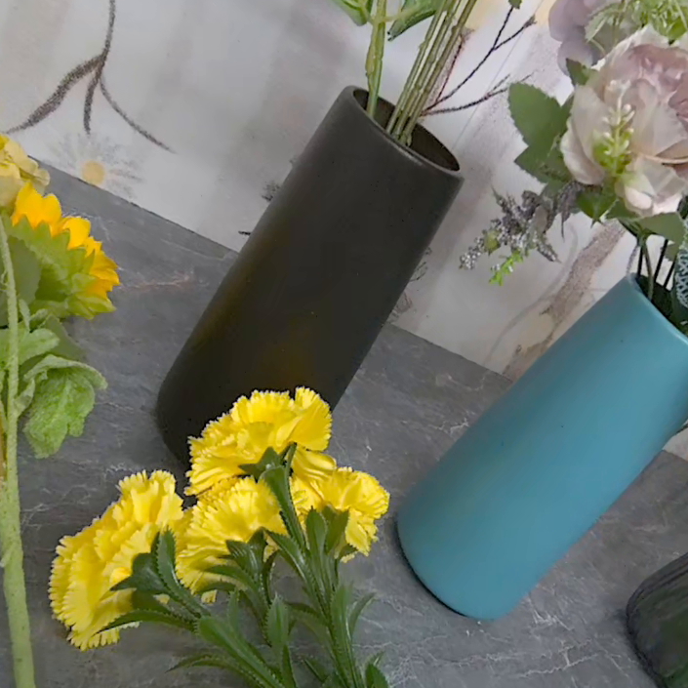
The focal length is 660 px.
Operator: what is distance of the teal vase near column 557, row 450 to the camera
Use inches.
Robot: 14.0 inches
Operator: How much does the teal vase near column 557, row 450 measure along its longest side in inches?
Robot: 7.8 inches
